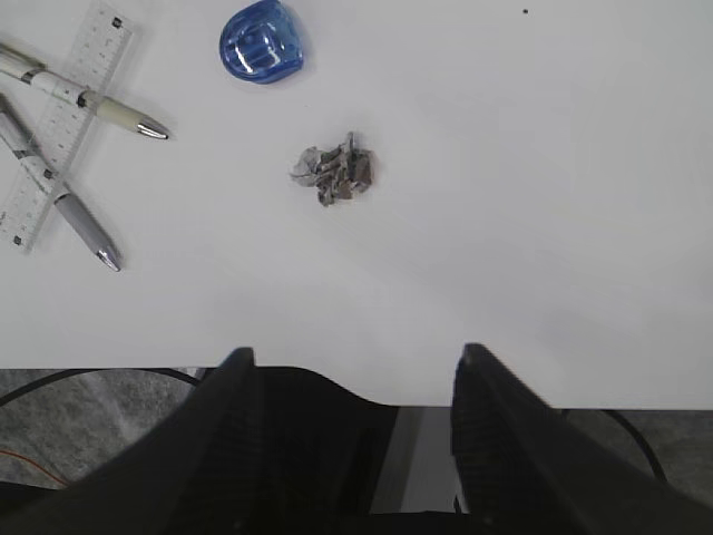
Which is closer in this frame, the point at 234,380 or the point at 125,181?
the point at 234,380

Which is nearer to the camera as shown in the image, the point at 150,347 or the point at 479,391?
the point at 479,391

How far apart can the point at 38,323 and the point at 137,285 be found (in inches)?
3.27

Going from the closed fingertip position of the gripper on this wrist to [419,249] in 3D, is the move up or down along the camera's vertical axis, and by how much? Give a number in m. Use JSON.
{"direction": "up", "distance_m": 0.024}

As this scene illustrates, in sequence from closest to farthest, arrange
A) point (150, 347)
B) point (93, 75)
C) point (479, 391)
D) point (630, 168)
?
point (479, 391) → point (630, 168) → point (93, 75) → point (150, 347)

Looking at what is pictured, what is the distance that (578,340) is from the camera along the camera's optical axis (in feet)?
0.963

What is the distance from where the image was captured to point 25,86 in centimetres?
33.7

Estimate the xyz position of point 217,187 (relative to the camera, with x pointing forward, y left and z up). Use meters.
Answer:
(0.322, 0.083, 0.035)

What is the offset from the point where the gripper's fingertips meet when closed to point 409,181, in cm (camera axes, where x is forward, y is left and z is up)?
(17.6, -2.8, 6.1)

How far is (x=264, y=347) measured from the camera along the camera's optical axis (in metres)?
0.336

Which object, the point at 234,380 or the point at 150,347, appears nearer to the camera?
the point at 234,380

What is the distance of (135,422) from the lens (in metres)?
1.393

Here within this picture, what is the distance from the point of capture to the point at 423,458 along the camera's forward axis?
76.7 cm

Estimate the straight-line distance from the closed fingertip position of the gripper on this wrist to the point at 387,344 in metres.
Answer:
0.200

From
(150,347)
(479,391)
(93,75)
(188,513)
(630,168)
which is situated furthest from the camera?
(150,347)

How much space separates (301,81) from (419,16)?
0.071 m

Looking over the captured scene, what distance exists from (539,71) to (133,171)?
0.237m

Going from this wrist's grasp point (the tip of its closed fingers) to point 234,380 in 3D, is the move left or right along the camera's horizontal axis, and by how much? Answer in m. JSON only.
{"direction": "left", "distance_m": 0.021}

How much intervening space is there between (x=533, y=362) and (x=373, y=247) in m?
0.108

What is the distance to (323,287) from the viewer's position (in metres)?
0.319

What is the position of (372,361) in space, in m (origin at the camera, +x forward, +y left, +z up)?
(0.322, -0.008, -0.068)

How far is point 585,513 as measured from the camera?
6.2 cm

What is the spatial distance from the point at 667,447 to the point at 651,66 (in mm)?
1228

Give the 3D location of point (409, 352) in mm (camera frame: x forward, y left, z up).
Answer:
(316, -29, -61)

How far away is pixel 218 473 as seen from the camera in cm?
8.8

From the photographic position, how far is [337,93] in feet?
0.973

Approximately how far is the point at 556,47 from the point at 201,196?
8.26 inches
